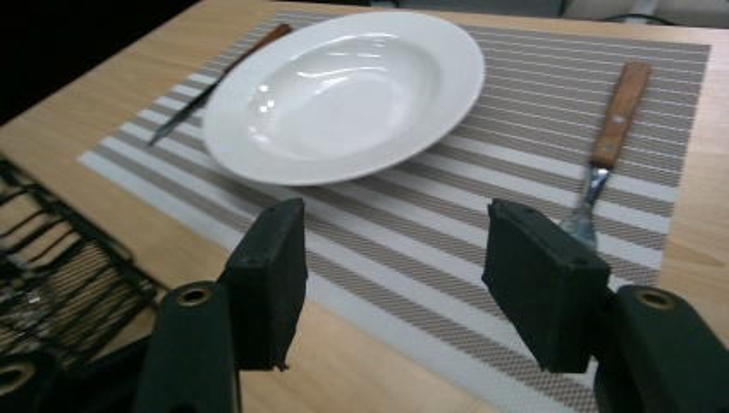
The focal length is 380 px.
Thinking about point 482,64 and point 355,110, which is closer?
point 482,64

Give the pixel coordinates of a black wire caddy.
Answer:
(59, 265)

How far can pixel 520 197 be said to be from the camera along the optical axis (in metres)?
0.22

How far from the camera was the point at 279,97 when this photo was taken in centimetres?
32.1

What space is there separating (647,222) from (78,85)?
606mm

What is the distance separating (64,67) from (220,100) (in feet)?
3.21

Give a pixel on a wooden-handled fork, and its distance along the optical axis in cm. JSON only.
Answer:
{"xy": [616, 121], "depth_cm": 22.8}

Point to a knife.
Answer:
(198,100)

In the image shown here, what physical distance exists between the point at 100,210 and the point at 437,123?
0.27 meters

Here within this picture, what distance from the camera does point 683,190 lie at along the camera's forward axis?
19.9 cm

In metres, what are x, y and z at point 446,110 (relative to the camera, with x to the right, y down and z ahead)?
(0.052, -0.061, 0.238)

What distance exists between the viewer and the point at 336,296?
0.20 m

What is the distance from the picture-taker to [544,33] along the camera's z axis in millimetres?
319

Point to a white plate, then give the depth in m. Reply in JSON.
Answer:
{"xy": [344, 85], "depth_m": 0.323}

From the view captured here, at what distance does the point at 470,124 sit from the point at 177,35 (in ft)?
1.47

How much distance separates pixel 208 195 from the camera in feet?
0.91

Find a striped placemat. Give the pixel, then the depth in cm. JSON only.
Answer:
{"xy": [516, 69], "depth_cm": 29.5}

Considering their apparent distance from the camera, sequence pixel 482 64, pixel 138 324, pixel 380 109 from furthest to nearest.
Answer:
pixel 380 109
pixel 482 64
pixel 138 324

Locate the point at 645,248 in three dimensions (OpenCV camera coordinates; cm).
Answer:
(13.9, 2.1, 18.3)

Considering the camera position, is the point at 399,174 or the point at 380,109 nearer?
the point at 399,174

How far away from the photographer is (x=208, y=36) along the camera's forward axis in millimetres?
478

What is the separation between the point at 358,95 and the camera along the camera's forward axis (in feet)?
1.01
